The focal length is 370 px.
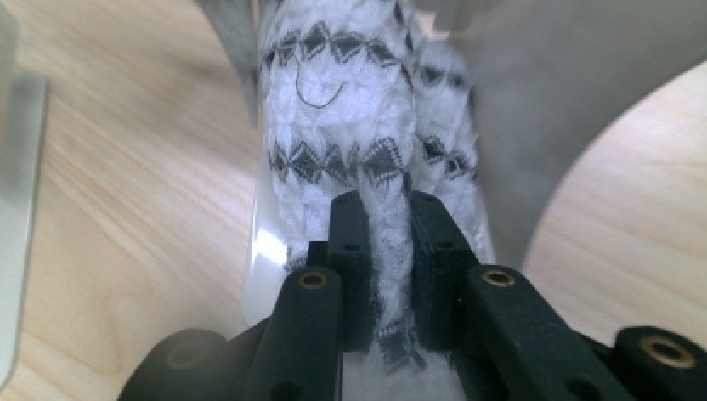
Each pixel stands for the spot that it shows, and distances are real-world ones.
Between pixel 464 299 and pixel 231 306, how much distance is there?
0.077m

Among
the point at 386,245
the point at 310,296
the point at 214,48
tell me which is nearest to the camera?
the point at 310,296

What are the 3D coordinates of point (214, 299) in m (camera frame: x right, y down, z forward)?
(-0.045, 0.032, 0.119)

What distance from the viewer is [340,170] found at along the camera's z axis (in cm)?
9.5

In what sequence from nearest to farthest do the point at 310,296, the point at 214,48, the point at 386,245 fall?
1. the point at 310,296
2. the point at 386,245
3. the point at 214,48

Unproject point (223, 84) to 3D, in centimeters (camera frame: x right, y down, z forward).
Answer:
(-5.8, -5.2, 16.3)

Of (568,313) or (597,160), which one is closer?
(568,313)

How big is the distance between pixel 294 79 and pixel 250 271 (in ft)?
0.212

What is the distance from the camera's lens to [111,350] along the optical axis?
0.111 m

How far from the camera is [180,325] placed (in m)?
0.115

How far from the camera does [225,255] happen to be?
126 millimetres

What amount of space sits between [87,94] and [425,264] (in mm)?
167

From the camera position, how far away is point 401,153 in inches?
3.61

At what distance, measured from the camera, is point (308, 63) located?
0.096m

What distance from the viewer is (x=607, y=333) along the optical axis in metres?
0.116

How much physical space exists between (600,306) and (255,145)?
135 mm

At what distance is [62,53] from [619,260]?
0.251 m

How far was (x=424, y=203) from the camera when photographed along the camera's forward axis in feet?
0.298

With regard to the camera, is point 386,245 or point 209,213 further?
point 209,213

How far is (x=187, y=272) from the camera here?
123 millimetres

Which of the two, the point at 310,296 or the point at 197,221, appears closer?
the point at 310,296

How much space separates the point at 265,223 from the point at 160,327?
4.6 cm

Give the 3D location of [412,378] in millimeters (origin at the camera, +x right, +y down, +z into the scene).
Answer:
(13, 39, 82)
